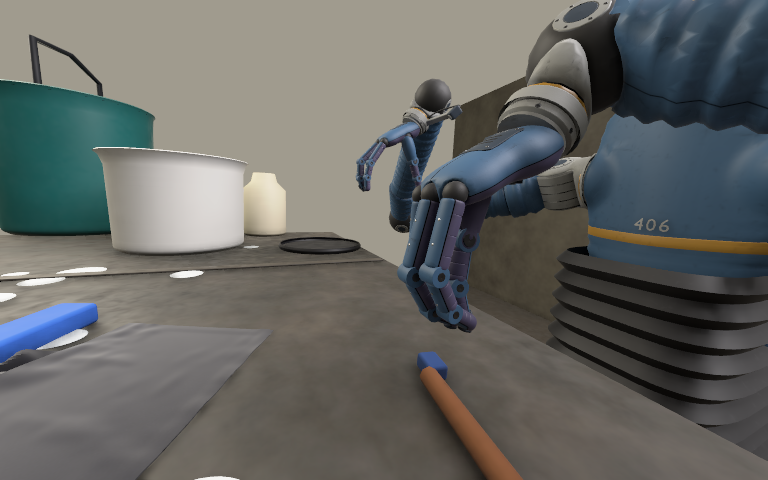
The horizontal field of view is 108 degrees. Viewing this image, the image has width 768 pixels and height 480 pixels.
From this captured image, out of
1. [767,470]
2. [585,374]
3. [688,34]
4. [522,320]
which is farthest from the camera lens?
[522,320]

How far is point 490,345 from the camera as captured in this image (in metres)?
0.40

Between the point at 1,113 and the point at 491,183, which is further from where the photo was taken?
the point at 1,113

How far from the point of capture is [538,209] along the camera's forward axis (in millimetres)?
839

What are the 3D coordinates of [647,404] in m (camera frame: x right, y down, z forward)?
(0.270, 0.169, 0.290)

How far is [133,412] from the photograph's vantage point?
25.1 centimetres

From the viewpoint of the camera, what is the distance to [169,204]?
2.723 ft

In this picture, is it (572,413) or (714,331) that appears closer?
(572,413)

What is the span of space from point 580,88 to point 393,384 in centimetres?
31.3

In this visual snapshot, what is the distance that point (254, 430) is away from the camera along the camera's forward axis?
9.39 inches

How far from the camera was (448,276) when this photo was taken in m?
0.19

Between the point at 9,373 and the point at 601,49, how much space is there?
60.6cm

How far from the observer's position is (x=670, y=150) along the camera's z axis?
1.798 ft

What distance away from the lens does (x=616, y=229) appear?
63.6 centimetres

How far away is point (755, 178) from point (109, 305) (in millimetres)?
1087

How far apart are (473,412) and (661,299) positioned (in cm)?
45.2

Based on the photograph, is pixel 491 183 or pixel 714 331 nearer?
pixel 491 183

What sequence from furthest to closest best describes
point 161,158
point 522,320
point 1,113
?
1. point 522,320
2. point 1,113
3. point 161,158

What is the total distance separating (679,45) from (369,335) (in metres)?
0.41

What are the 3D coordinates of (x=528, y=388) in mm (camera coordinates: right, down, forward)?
(157, 162, 307)

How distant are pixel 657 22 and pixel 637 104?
0.05 metres

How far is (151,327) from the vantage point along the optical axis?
0.41 m

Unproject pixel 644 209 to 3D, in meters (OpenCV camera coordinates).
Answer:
(0.539, -0.063, 0.584)
